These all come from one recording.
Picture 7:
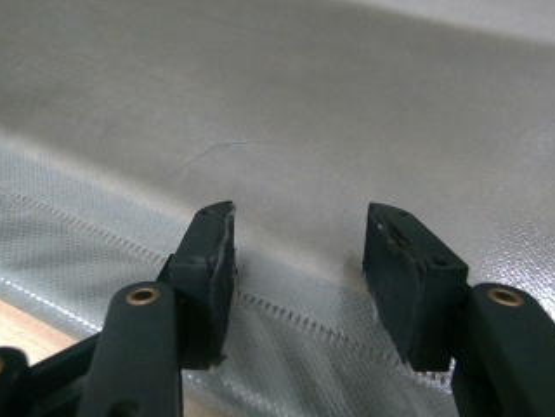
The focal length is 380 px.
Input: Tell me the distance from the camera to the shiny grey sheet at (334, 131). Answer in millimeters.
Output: roughly 159 mm
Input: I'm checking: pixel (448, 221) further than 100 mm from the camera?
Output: yep
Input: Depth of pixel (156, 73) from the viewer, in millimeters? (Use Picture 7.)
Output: roughly 180 mm
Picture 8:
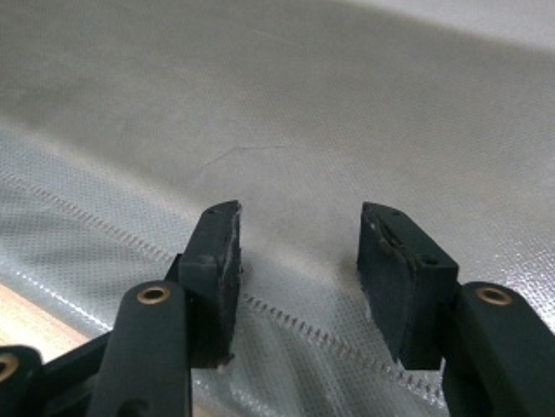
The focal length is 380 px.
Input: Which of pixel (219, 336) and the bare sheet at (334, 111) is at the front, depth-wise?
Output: pixel (219, 336)
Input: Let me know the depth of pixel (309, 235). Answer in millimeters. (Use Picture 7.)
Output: roughly 110 mm
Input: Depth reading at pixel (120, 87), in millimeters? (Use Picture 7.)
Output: roughly 174 mm
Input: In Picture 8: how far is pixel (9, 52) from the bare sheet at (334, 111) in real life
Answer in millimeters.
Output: roughly 161 mm
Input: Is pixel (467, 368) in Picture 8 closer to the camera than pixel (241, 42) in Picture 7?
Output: yep
